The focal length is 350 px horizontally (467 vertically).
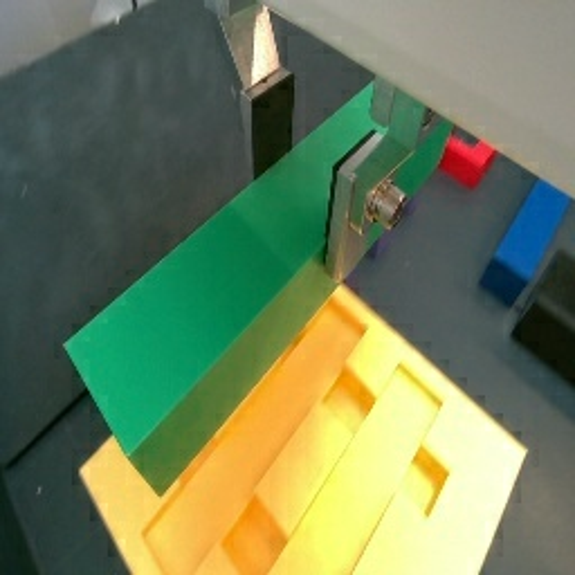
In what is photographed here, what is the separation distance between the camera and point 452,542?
227 mm

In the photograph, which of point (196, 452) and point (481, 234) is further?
point (481, 234)

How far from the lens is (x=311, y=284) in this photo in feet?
0.445

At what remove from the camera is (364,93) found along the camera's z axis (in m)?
0.177

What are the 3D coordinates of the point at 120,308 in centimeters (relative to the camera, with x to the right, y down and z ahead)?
(-5.2, 0.5, 11.4)

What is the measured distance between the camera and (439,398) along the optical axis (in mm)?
275

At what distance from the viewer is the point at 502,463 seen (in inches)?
9.82

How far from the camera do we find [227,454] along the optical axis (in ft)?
0.872

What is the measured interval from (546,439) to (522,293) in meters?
0.125

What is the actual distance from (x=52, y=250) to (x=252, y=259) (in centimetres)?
27.1

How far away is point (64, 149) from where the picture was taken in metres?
0.318

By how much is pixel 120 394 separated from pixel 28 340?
0.266 metres

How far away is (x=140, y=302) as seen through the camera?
11.5 cm

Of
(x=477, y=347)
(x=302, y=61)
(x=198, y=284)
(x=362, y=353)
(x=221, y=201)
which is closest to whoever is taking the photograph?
(x=198, y=284)

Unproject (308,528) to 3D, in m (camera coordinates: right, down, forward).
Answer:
(0.019, 0.123, 0.241)

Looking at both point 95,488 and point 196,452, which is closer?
point 196,452

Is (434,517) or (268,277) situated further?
(434,517)

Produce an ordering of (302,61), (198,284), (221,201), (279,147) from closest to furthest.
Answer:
(198,284), (279,147), (221,201), (302,61)

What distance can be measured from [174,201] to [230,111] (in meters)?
0.105

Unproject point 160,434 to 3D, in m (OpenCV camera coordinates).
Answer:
(-0.035, 0.031, 0.101)

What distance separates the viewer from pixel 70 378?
32.0 cm

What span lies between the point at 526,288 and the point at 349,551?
1.003 ft

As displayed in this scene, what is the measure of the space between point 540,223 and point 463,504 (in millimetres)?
271
